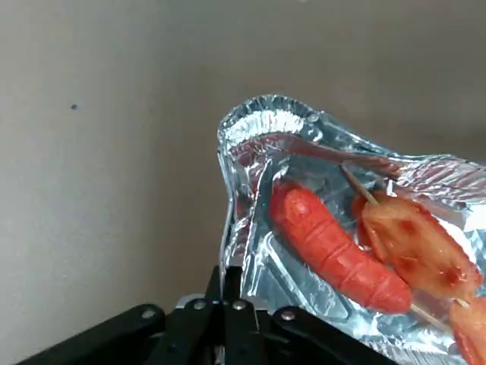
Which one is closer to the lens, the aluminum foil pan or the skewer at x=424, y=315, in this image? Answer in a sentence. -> The nearer to the camera, of the aluminum foil pan and the skewer at x=424, y=315, is the aluminum foil pan.
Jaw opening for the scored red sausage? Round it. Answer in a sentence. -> From the image, the width of the scored red sausage is estimated at 3 cm.
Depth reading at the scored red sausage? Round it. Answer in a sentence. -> The camera is separated from the scored red sausage by 16 cm.
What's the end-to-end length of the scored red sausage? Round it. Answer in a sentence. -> The longest measurement of the scored red sausage is around 9 cm.
